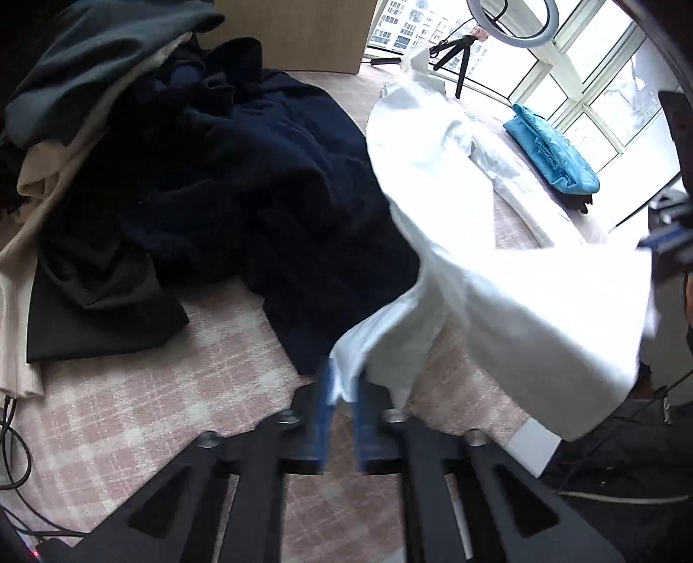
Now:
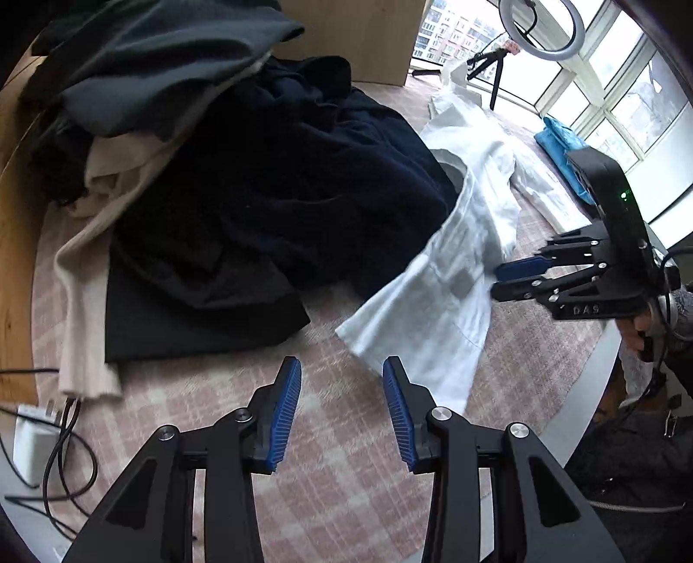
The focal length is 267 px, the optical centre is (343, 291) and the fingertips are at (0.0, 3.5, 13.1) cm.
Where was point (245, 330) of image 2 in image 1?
[132, 330]
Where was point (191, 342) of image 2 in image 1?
[89, 344]
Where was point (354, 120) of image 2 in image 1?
[260, 100]
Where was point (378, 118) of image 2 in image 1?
[296, 97]
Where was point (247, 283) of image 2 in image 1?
[131, 282]
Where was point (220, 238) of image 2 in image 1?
[119, 236]
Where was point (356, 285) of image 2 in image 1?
[246, 281]
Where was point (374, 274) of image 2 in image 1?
[260, 268]
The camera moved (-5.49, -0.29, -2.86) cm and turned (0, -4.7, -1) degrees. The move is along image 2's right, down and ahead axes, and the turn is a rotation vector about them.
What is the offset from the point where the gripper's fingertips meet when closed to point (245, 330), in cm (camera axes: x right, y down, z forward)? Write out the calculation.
In image 1: (132, 330)
Lens distortion: too large to triangulate
Estimated depth ≈ 16.1 cm
Right of the camera ≈ -6.2 cm
Down from the camera ≈ 2.4 cm
Offset = (right, down, depth) - fingertips = (-6.2, 2.4, 16.1) - (0.0, 3.5, 13.1) = (-6.2, -1.1, 3.0) cm
Between the fingers? no
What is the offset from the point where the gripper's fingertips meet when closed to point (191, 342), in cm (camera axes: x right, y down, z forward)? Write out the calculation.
In image 1: (89, 344)
Lens distortion: too large to triangulate
Estimated depth ≈ 14.9 cm
Right of the camera ≈ -9.8 cm
Down from the camera ≈ 3.3 cm
Offset = (right, down, depth) - fingertips = (-9.8, 3.3, 14.9) - (0.0, 3.5, 13.1) = (-9.8, -0.2, 1.8) cm
Between the fingers? no
